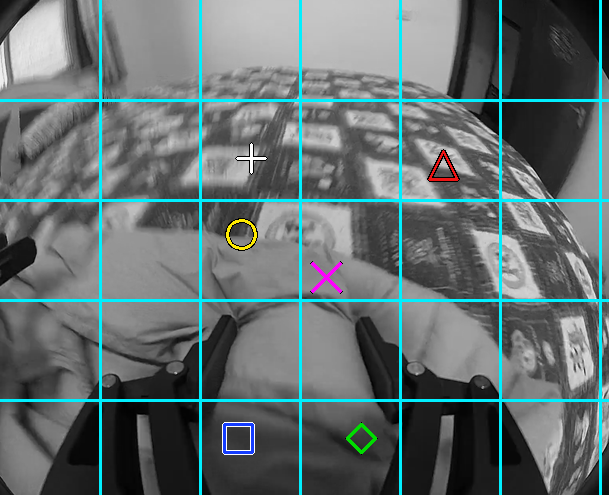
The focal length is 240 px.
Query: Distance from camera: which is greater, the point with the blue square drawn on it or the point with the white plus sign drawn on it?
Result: the point with the white plus sign drawn on it
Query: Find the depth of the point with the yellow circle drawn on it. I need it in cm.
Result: roughly 17.7 cm
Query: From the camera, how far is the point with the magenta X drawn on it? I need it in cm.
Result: roughly 12.1 cm
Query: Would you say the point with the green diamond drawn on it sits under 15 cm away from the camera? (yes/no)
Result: yes
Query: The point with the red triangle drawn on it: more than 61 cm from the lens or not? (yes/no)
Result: no
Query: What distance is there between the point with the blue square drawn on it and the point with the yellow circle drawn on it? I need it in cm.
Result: roughly 13.8 cm
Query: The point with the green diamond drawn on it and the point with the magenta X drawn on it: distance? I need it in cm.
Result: roughly 7.7 cm
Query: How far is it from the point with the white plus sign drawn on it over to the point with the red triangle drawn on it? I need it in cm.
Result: roughly 23.7 cm
